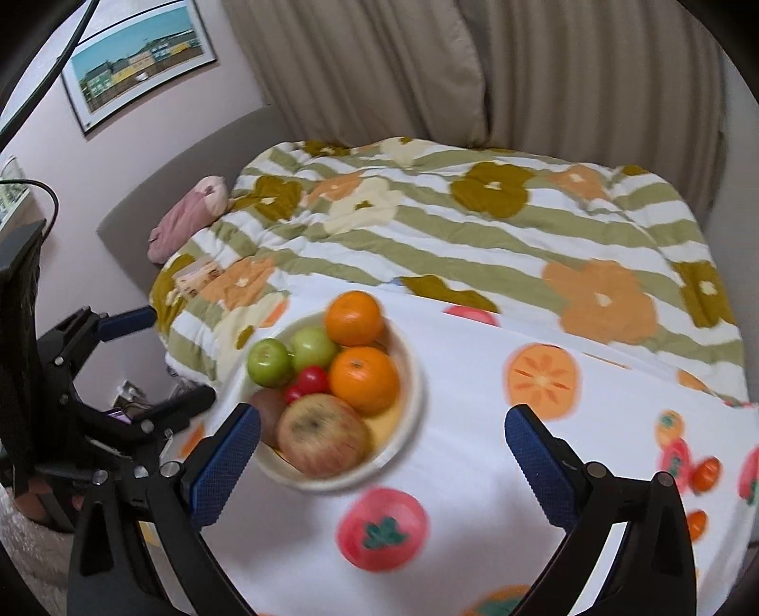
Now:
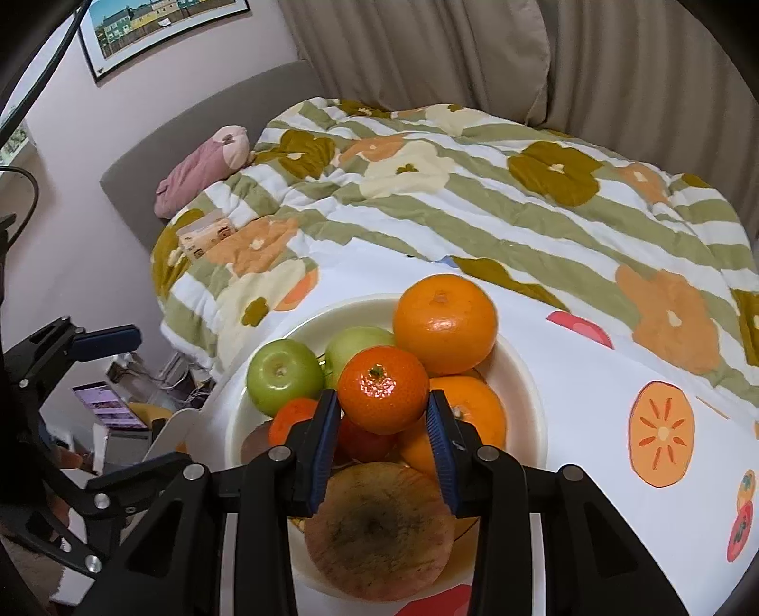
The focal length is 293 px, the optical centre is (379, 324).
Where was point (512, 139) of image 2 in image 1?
[455, 164]
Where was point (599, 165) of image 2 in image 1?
[532, 175]
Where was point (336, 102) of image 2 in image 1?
[301, 145]
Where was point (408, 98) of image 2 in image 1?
[365, 133]
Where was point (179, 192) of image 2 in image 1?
[169, 239]
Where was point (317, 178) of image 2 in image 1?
[288, 220]
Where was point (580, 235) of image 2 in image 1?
[511, 243]
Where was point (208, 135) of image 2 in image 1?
[190, 185]
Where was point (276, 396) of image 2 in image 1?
[264, 369]
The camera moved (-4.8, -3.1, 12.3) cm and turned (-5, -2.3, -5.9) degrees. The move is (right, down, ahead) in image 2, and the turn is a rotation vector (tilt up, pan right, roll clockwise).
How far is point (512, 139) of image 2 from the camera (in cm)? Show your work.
Same point in image 1: (455, 164)
Lens distortion: too large to triangulate
Estimated depth ≈ 68.1 cm
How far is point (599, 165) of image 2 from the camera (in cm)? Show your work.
Same point in image 1: (532, 175)
Lens distortion: too large to triangulate
Estimated depth ≈ 48.6 cm
